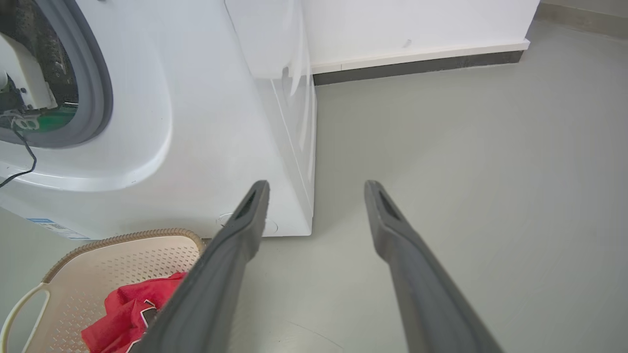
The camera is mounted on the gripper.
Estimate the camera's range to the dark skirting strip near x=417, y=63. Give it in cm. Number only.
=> 80.9
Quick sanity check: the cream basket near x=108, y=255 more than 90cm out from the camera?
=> No
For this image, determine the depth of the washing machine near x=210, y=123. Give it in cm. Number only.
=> 26.1
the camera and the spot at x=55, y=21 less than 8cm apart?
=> No
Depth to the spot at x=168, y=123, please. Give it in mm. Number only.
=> 278
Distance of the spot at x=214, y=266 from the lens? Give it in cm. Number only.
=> 6.9
